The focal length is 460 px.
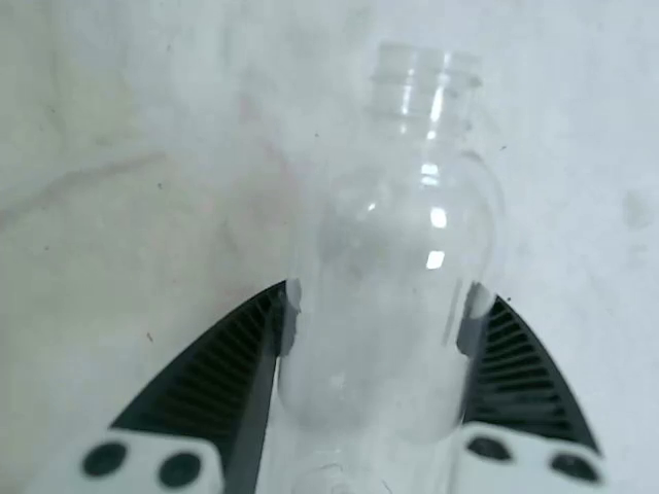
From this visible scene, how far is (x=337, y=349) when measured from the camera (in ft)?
0.439

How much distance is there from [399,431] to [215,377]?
0.067m

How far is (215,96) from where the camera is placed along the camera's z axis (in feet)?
0.416

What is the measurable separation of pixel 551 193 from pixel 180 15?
0.116 meters

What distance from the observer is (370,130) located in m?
0.127

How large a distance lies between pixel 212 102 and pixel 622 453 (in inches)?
6.98

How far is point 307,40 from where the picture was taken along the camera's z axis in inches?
4.96

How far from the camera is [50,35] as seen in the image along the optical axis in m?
0.120

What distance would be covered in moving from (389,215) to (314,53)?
4.9 centimetres

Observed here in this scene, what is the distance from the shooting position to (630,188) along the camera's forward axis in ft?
0.462

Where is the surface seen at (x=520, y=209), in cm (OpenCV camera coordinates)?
(5.5, -1.2, 14.1)

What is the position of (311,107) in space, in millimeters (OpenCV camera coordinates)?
(-8, -39, 130)

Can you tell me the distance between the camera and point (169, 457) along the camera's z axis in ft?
0.253

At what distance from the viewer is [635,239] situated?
0.474ft

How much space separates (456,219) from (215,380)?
7.5 cm

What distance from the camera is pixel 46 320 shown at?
136 mm

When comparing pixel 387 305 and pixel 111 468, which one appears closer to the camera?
pixel 111 468

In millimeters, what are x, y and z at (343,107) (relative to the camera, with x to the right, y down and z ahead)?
(1, -39, 130)

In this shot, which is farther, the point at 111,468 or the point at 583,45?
the point at 583,45
